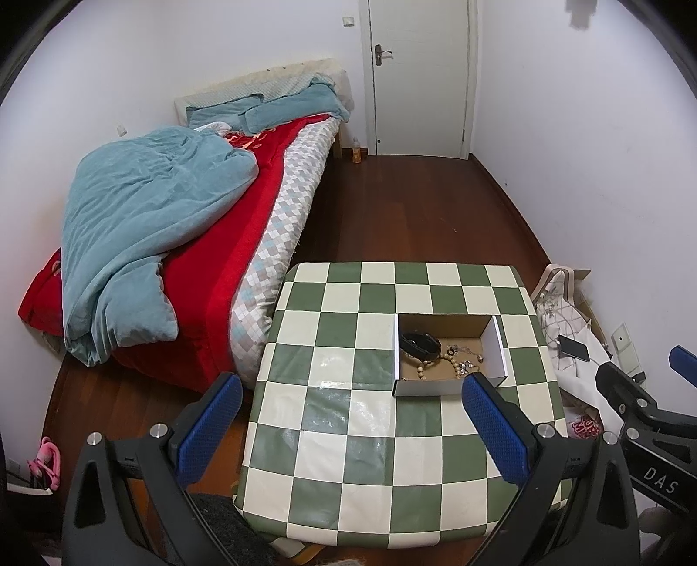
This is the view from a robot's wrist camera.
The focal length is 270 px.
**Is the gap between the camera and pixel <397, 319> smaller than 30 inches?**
Yes.

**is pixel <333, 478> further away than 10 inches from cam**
Yes.

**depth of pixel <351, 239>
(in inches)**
Roughly 55.6 inches.

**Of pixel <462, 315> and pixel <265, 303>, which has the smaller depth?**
Pixel <462, 315>.

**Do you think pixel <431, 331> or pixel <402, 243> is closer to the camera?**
Pixel <431, 331>.

